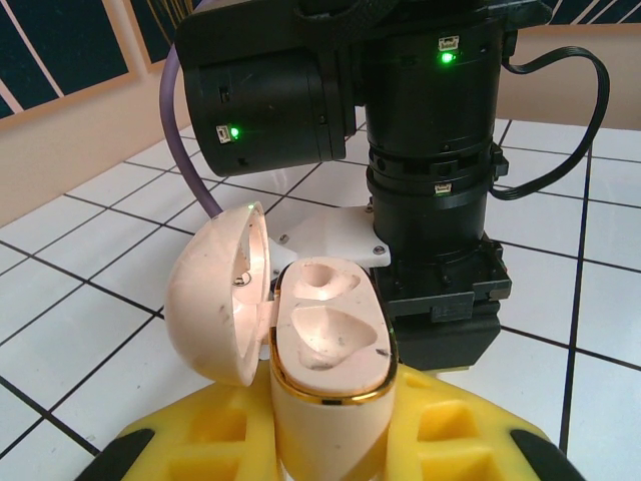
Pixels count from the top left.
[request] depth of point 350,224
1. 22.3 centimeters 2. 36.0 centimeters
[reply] 1
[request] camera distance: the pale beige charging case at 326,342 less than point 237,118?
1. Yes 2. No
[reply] 1
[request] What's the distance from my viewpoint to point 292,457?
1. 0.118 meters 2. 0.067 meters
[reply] 2
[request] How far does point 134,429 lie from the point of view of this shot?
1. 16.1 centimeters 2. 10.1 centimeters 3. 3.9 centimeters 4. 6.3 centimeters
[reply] 4
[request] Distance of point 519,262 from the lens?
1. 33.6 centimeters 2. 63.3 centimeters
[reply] 1
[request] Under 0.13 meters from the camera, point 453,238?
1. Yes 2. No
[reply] 2
